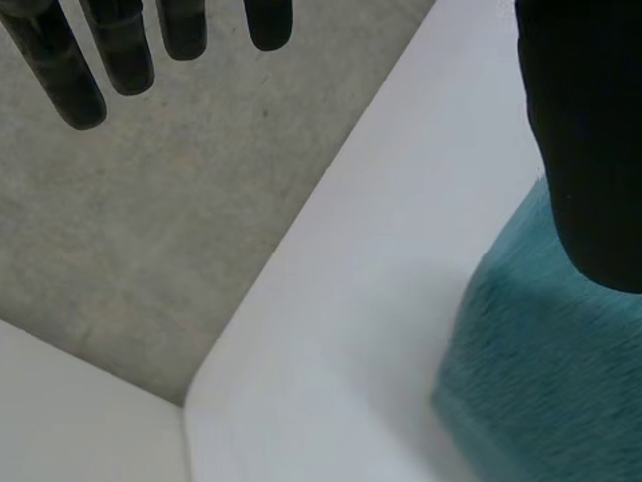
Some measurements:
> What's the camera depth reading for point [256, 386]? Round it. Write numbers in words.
forty-eight centimetres
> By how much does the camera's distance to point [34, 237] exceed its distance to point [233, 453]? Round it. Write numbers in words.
eleven centimetres
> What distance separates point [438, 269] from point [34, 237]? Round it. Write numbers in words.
forty-five centimetres
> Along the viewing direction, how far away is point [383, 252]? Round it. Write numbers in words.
forty-three centimetres
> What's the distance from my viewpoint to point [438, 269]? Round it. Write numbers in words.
thirty-six centimetres
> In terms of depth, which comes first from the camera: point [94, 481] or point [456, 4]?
point [94, 481]
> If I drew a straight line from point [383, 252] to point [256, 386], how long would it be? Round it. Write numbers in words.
eighteen centimetres
